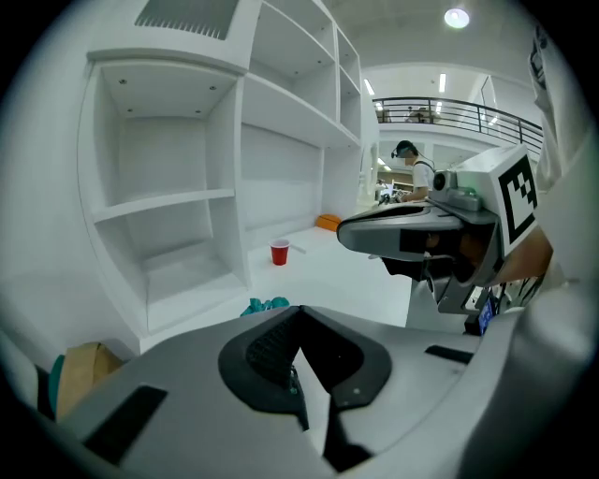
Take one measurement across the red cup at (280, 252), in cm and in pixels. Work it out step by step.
Actual size ≈ 9.3 cm
Opposite edges: (280, 239), (280, 265)
Size in pixels = 265 − 239 = 26 px
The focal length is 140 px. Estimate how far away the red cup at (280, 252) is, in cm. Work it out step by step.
Distance = focal length × actual size ÷ size in pixels = 140 × 9.3 ÷ 26 = 50.1 cm
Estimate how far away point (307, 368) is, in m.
0.186
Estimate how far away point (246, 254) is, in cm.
32.4
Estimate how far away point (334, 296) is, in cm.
35.2
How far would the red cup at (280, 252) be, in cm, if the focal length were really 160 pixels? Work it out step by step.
Distance = focal length × actual size ÷ size in pixels = 160 × 9.3 ÷ 26 = 57.2 cm
